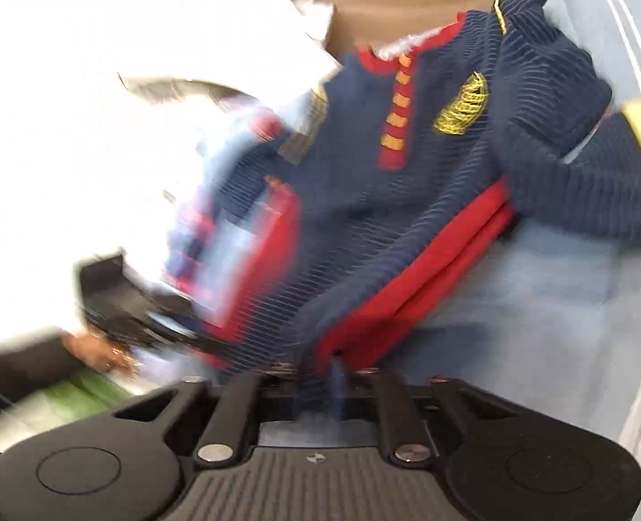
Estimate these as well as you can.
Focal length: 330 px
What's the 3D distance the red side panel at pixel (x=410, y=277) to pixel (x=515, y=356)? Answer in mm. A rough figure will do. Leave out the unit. 71
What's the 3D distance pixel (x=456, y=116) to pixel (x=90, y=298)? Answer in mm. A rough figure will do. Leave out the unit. 380
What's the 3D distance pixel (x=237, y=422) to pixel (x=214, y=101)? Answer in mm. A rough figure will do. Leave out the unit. 986
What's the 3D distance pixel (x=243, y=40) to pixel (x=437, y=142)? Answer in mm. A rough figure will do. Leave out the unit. 874
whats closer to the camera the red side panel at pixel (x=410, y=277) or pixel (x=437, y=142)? red side panel at pixel (x=410, y=277)
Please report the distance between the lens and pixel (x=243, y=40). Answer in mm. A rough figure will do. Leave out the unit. 847
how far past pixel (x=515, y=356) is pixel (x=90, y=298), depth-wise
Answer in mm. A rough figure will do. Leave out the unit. 120
